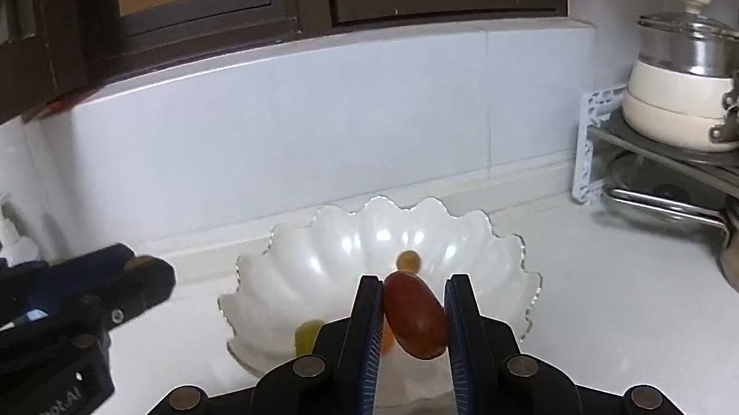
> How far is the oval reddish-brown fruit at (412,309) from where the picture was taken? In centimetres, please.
11.2
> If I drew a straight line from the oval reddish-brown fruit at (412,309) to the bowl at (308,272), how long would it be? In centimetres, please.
34.8
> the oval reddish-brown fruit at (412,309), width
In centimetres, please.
1.6
